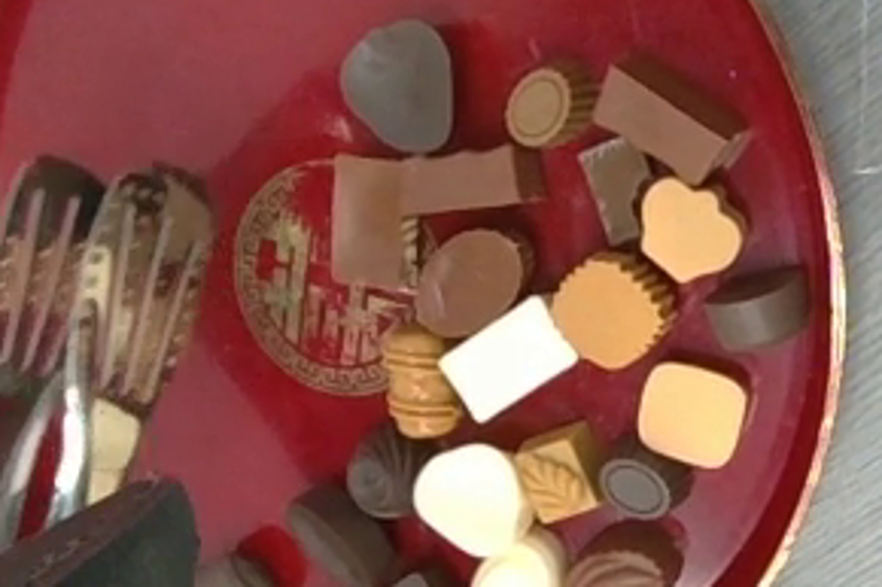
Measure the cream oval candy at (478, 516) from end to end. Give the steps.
Physical span ~ 3.1 cm
Edges: (446, 451), (496, 552)
Span in pixels = sqrt((496 - 446)**2 + (552 - 451)**2) = 113 px
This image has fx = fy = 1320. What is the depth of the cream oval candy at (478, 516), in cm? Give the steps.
Depth = focal length * physical span / span in pixels = 1320 * 3.1 / 113 = 36.2 cm
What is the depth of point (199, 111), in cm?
39.2
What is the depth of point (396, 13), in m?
0.362
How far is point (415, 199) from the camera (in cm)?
35.0
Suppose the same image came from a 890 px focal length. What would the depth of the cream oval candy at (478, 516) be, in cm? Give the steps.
Depth = focal length * physical span / span in pixels = 890 * 3.1 / 113 = 24.4 cm
